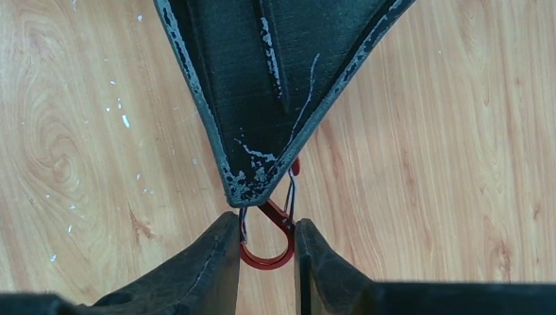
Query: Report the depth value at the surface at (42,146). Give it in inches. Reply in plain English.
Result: The surface at (42,146) lies at roughly 10.1 in from the camera.
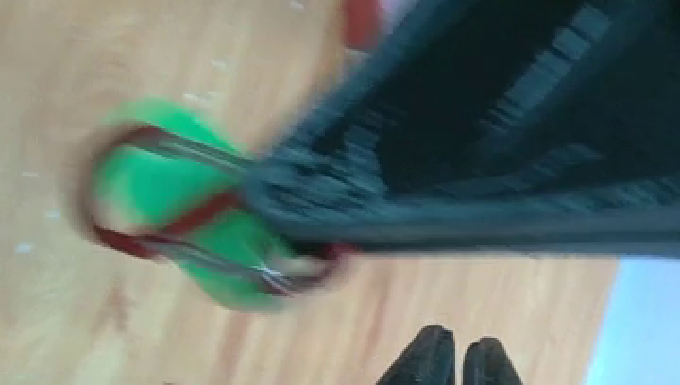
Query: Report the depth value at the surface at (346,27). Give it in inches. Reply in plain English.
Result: The surface at (346,27) lies at roughly 15.0 in from the camera.
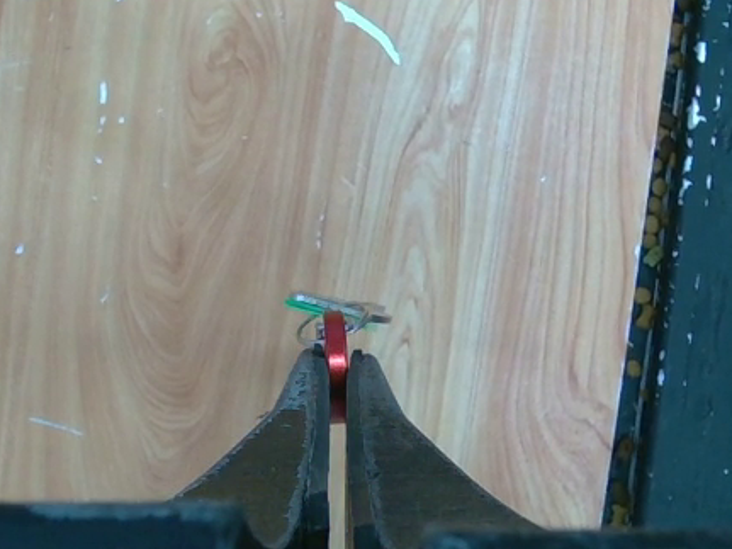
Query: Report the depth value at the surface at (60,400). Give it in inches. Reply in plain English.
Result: The surface at (60,400) lies at roughly 11.2 in from the camera.
